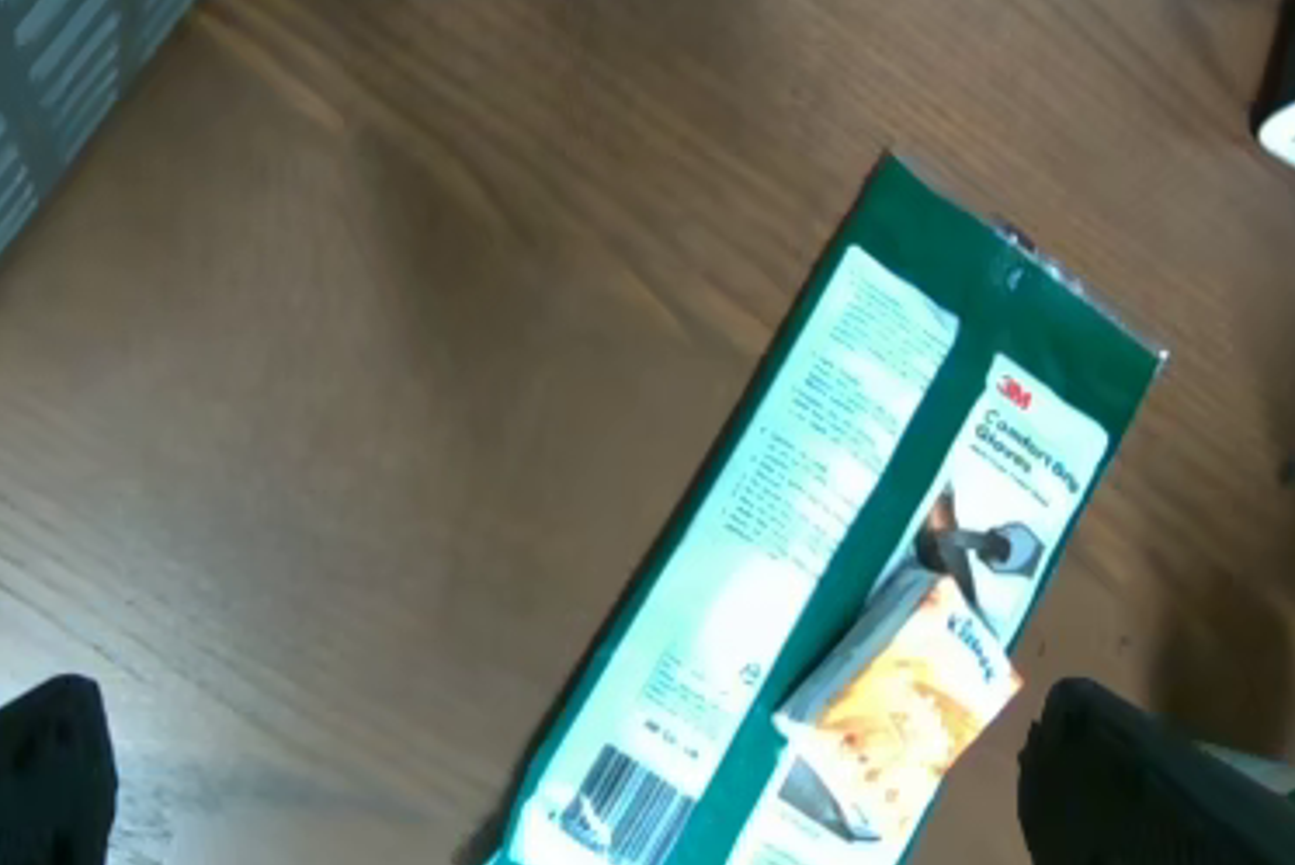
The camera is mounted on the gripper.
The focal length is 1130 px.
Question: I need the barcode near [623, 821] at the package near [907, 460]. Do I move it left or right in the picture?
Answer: right

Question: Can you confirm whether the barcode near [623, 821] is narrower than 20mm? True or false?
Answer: false

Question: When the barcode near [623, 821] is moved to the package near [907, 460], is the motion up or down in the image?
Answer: up

